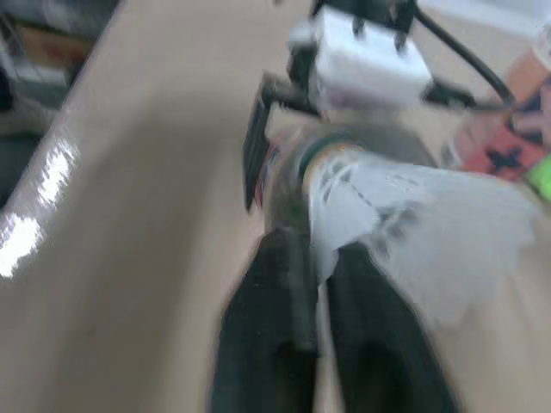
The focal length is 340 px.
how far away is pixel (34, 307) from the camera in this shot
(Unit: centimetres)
About 18.8 centimetres.

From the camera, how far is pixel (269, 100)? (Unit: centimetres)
I'd say 18.8 centimetres.

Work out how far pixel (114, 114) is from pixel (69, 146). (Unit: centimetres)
Somewhere around 4.9 centimetres.

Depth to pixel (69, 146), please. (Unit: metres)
The depth is 0.256 metres.

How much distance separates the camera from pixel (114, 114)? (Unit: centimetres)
I'd estimate 28.6 centimetres.

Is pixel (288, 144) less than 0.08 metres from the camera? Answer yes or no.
No.

